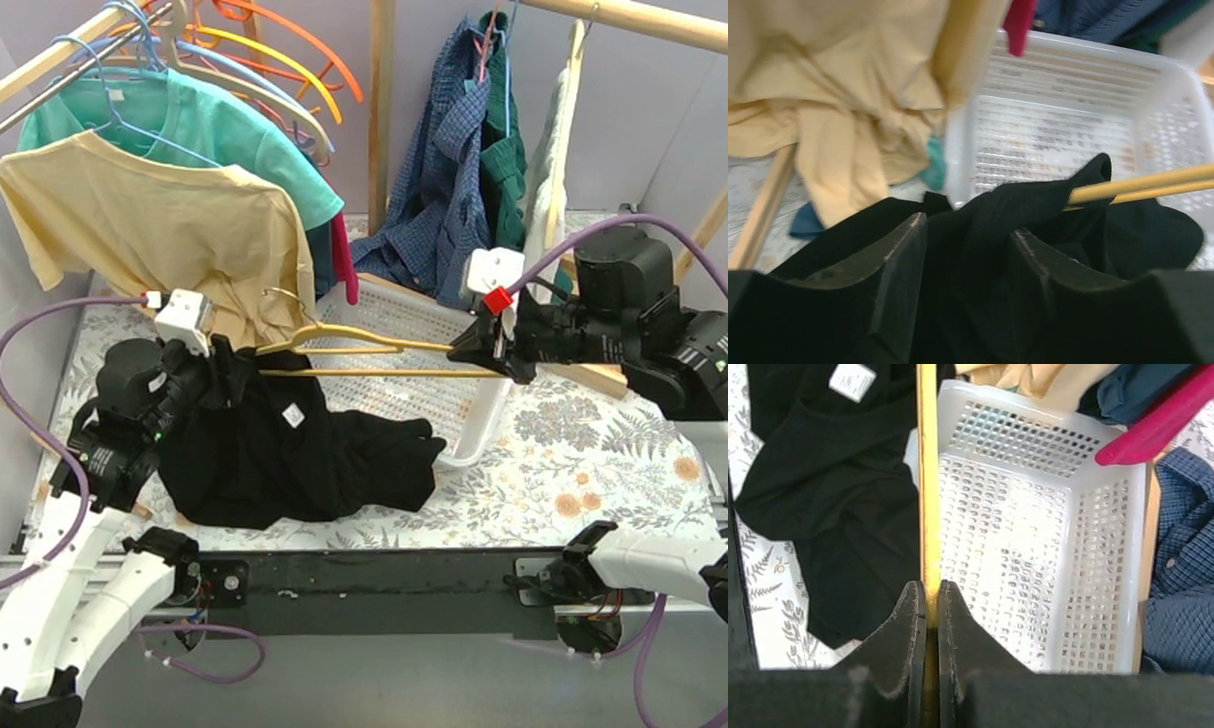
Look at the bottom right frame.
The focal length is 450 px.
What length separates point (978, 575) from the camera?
1.795 ft

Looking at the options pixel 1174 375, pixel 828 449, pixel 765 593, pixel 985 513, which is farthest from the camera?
pixel 985 513

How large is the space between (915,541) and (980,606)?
15.6 cm

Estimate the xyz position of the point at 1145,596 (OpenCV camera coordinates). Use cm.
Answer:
(20.3, 5.9, 54.2)

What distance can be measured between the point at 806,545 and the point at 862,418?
14.0 cm

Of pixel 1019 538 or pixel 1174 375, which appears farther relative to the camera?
pixel 1019 538

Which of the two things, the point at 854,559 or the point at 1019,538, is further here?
the point at 1019,538

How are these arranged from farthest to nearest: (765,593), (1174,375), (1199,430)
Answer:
1. (1199,430)
2. (765,593)
3. (1174,375)

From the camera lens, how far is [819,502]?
1.314 ft

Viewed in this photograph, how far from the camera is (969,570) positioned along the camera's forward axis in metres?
0.544

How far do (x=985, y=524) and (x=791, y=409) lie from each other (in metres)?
0.260

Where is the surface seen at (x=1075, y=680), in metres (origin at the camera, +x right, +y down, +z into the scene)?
(0.008, 0.010, 0.035)

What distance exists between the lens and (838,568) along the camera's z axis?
1.340 feet

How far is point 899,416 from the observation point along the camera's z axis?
0.448 meters

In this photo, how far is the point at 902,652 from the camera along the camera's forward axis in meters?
0.086

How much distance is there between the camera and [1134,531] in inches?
19.65

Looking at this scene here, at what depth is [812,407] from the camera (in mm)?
454

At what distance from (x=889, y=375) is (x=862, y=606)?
0.249 meters

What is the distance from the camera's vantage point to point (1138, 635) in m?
0.495

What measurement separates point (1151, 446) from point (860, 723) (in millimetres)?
469

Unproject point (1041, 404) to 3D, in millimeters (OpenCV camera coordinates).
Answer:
(75, -152, 485)

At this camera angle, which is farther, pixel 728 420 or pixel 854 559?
pixel 728 420
